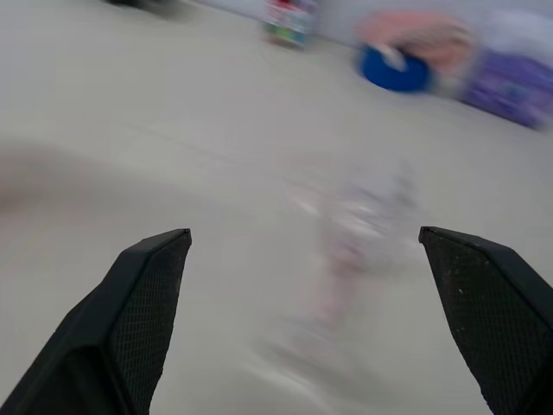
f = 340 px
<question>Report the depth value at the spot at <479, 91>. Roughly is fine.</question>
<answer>0.51 metres</answer>
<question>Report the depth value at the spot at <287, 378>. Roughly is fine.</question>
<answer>0.17 metres</answer>
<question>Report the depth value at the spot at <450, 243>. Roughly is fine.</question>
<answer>0.09 metres</answer>
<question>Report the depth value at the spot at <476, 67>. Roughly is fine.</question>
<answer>0.50 metres</answer>
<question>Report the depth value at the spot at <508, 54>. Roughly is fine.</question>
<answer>0.49 metres</answer>
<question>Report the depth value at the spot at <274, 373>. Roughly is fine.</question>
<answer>0.17 metres</answer>
